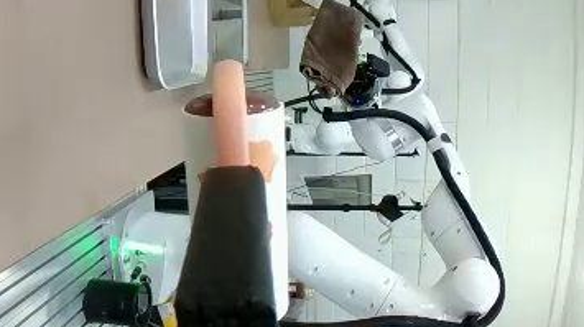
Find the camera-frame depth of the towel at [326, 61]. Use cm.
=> Roughly 97.0 centimetres.
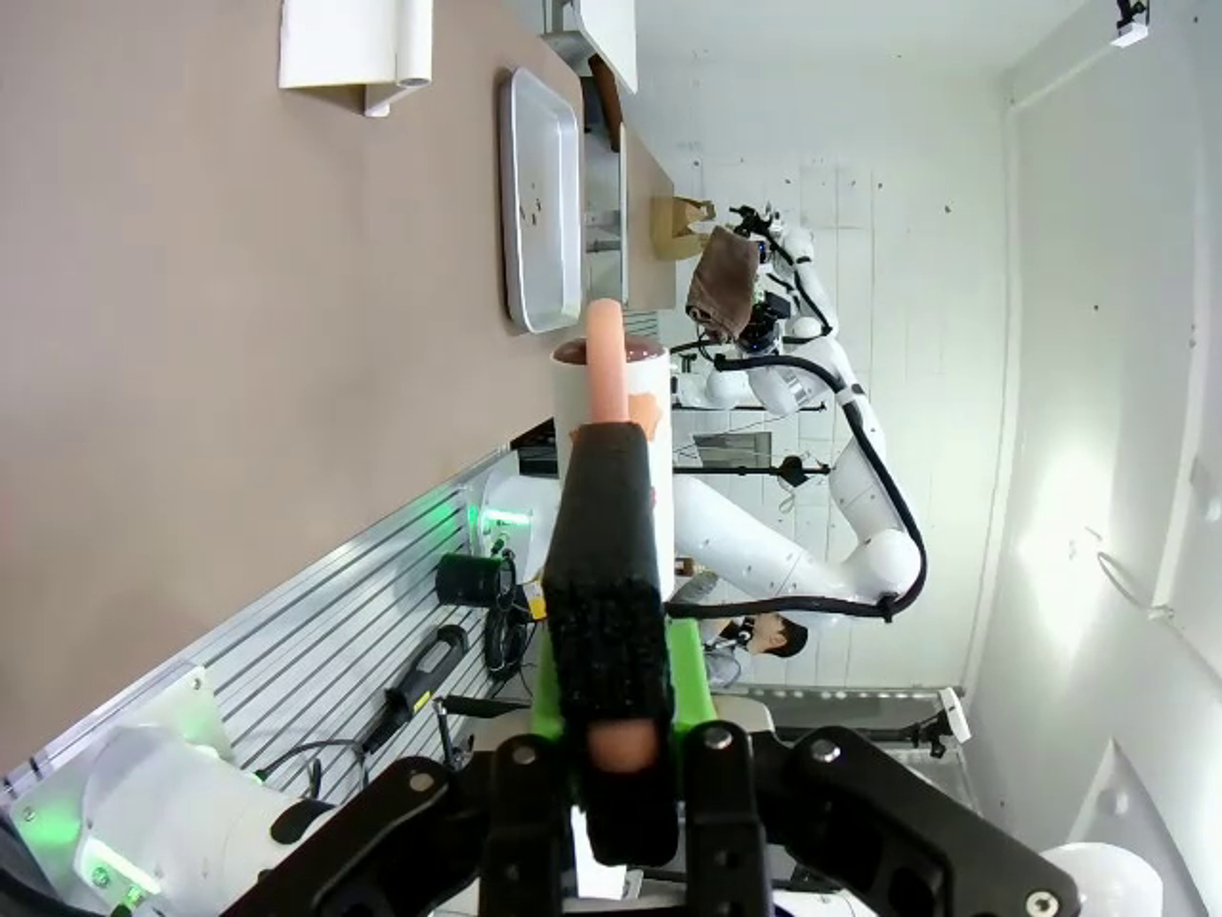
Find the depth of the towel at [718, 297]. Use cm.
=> Roughly 97.0 centimetres.
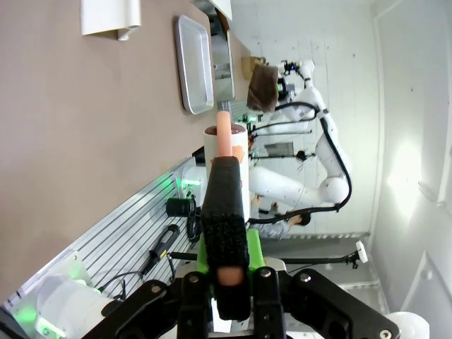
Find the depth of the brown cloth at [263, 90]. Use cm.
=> Roughly 79.2 centimetres.
